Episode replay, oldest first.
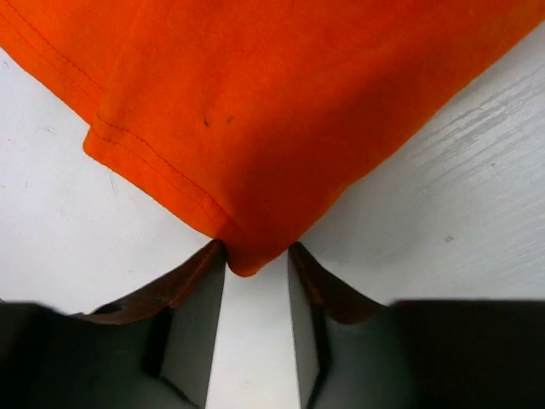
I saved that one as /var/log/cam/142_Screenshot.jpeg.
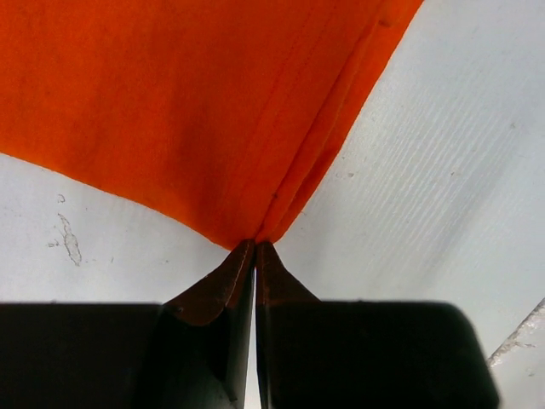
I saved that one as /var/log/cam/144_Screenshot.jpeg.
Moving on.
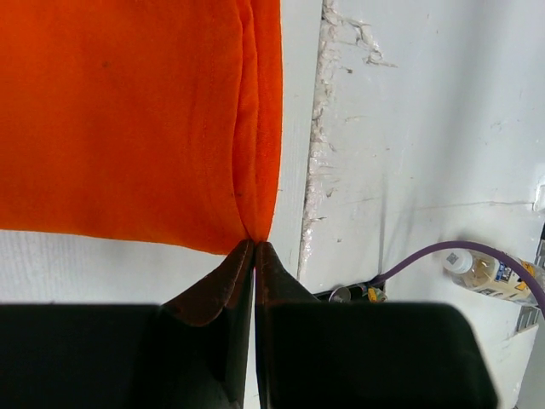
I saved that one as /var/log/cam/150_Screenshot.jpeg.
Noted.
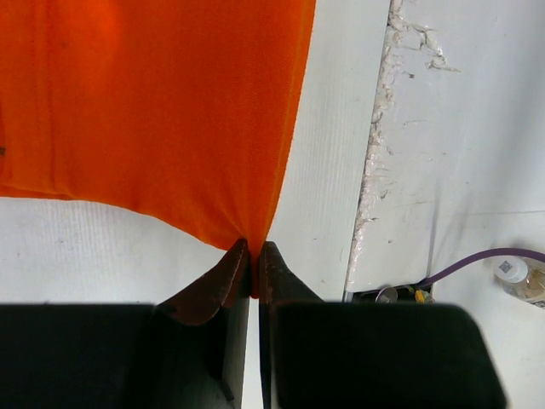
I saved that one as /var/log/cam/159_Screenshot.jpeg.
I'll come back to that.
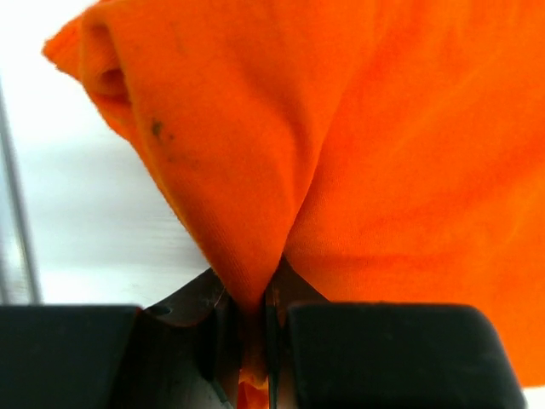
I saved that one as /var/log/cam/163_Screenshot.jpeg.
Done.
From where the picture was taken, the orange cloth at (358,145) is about 4.9 inches away.
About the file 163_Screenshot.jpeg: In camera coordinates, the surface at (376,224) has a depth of 5.2 inches.
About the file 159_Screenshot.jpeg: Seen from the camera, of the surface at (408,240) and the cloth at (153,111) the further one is the surface at (408,240).
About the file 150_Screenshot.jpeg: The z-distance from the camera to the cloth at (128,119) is 7.3 inches.
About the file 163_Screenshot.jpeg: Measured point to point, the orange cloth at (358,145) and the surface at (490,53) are 2.2 inches apart.
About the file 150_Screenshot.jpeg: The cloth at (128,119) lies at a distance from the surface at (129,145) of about 0.6 inches.
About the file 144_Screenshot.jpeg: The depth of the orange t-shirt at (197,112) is 5.5 inches.
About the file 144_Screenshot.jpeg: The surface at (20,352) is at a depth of 1.2 inches.
